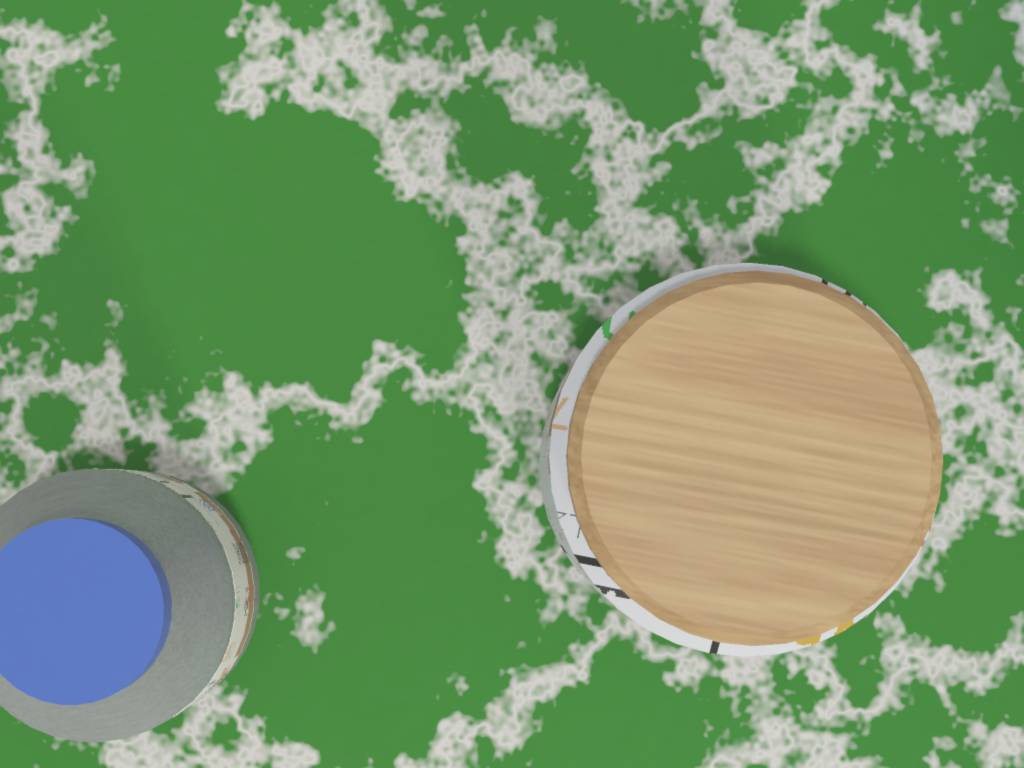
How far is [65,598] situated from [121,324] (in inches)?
4.39

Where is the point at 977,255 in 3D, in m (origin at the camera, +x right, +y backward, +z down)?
(0.090, -0.617, -0.025)

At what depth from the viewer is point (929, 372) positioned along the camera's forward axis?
0.62m

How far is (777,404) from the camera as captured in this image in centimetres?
48.8

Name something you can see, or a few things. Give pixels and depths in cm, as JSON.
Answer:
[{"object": "bottle", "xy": [118, 601], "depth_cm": 51.4}]

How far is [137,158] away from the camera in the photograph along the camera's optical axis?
61.7 centimetres

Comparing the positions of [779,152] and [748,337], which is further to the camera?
[779,152]

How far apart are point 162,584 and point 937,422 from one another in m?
0.13

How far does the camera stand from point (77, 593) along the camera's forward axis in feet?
1.69

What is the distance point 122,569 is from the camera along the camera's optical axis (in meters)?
0.52

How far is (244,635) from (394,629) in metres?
0.04

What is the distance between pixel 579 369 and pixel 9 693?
11.4 cm

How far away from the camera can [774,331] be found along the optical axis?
48.8 centimetres

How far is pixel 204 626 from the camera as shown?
538 millimetres

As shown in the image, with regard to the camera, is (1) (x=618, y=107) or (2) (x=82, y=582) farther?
(1) (x=618, y=107)

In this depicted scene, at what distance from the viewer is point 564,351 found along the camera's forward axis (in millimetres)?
616

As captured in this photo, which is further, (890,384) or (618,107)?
(618,107)

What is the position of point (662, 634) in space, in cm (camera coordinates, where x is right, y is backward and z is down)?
(2.4, -50.6, 4.0)
